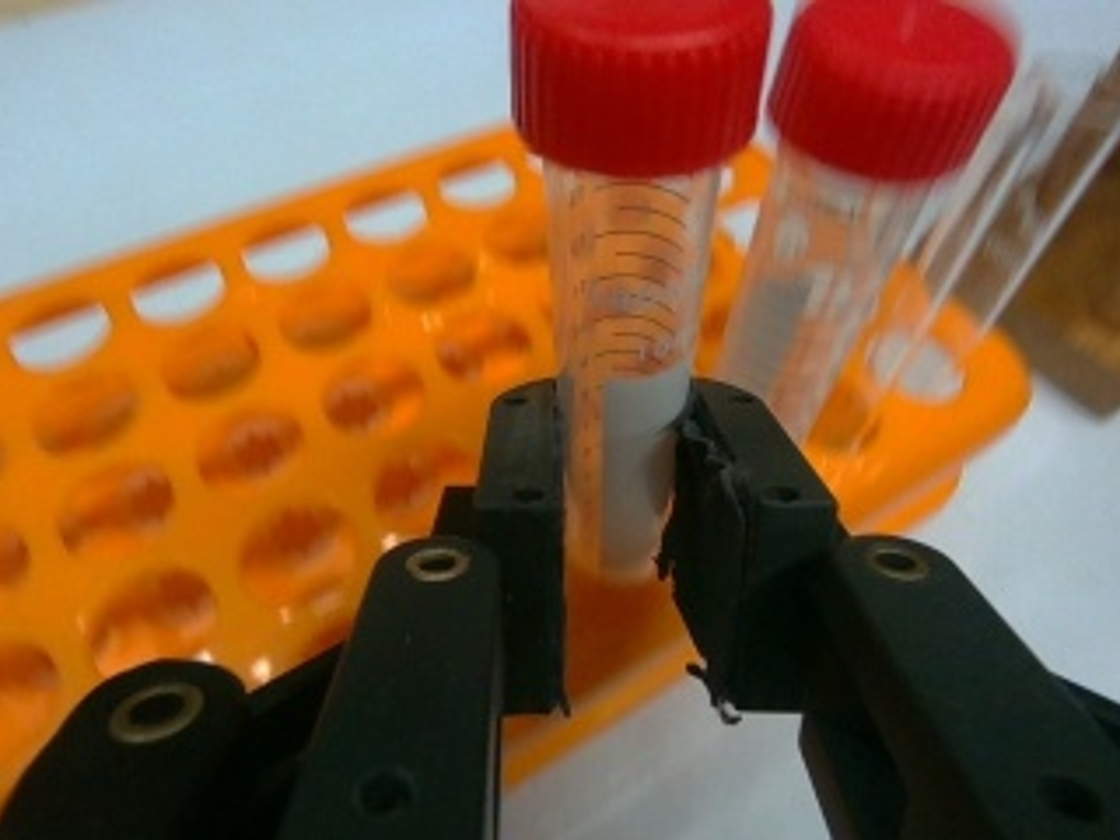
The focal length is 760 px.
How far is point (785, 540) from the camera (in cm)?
7.5
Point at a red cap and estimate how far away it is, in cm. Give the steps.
Pixel: (638, 71)
Endpoints: (516, 89), (757, 89)
Apparent span = 757 − 516 = 241 px
True span ≈ 2.0 cm
Distance from the camera = focal length × true span / apparent span = 760 × 2.0 / 241 = 6.3 cm
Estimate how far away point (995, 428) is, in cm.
13.6
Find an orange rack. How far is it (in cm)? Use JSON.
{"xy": [131, 460], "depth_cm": 12.8}
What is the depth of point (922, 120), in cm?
6.6
